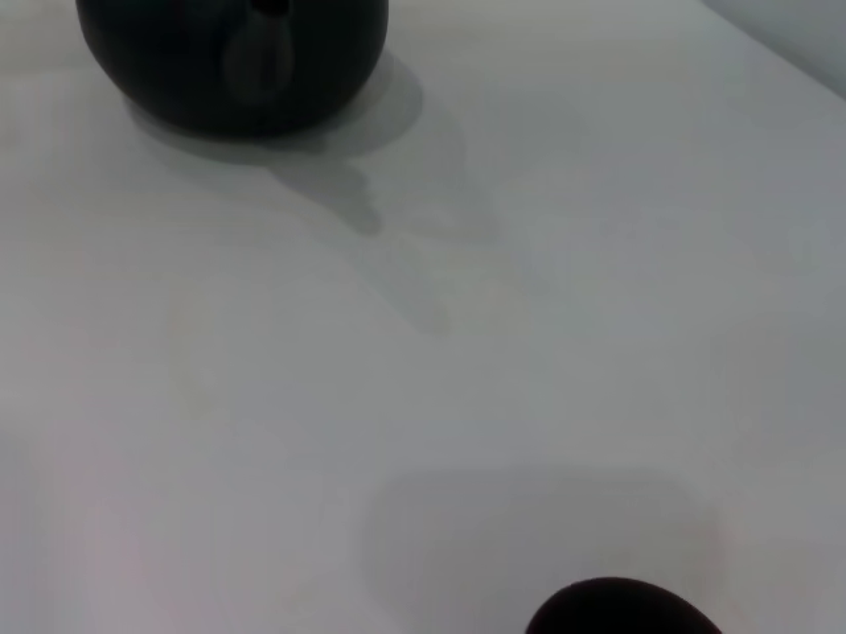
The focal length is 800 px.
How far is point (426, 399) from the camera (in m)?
0.261
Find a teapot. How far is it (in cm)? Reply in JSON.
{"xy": [231, 60], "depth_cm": 29.4}
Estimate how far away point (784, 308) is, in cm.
30.5
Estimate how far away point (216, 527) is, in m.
0.223
